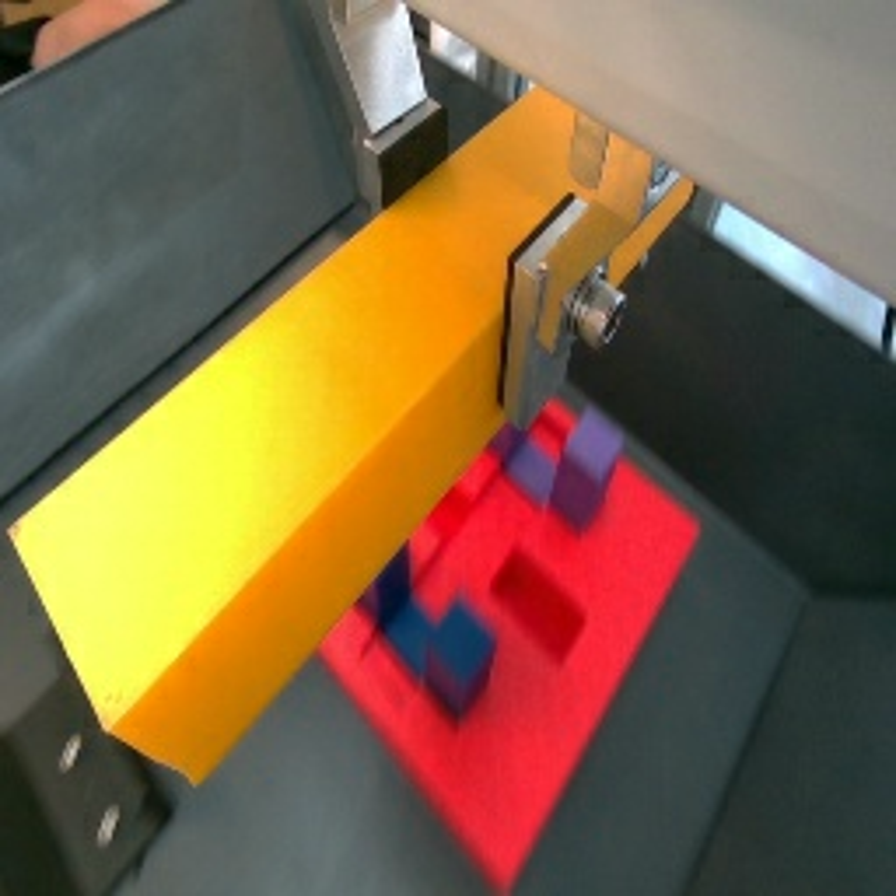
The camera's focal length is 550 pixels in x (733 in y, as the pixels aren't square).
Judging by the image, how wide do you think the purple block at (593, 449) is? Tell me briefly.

I'd estimate 31 millimeters.

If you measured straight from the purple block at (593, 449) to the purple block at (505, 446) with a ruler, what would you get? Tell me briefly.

Roughly 74 millimeters in a straight line.

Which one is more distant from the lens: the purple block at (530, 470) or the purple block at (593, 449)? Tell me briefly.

That would be the purple block at (530, 470).

